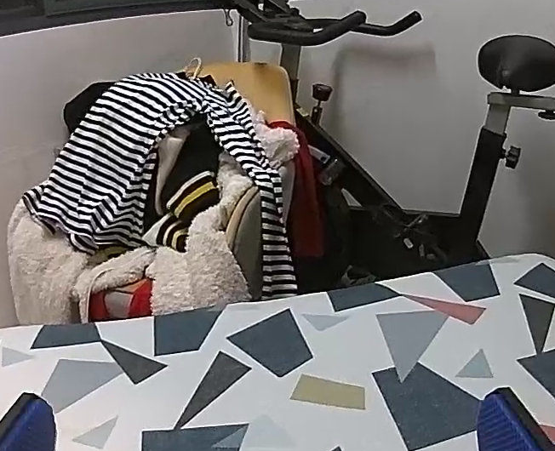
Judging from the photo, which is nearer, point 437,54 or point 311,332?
point 311,332

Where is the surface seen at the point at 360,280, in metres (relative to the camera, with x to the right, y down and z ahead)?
(0.232, 0.152, 1.445)

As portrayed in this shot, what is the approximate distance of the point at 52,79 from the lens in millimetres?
1217

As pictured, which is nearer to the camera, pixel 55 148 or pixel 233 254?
pixel 233 254

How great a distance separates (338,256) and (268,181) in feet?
1.60

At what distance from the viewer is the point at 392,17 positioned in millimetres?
1445

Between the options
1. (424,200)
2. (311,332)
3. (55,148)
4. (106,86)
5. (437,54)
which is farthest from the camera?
(424,200)

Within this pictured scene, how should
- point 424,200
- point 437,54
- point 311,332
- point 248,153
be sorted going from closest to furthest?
point 311,332 → point 248,153 → point 437,54 → point 424,200

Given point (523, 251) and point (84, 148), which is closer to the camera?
point (84, 148)

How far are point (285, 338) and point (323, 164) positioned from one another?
783 mm

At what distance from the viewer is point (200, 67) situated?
4.222 ft

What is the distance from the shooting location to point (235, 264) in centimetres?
91.2

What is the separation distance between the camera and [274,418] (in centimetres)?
55.3

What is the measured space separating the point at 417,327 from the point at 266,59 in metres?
1.25

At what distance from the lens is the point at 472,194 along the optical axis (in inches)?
47.70

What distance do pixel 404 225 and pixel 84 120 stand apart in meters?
0.74

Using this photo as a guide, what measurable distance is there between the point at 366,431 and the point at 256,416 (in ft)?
0.41

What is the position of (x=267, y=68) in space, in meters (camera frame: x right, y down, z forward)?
(-0.023, -0.387, 1.254)

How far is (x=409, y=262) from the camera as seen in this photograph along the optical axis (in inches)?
51.44

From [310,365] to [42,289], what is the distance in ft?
2.21

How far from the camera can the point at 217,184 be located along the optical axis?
100.5 cm

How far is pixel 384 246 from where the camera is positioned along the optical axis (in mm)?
1346

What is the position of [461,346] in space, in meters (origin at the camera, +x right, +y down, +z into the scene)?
(0.240, 0.155, 0.638)
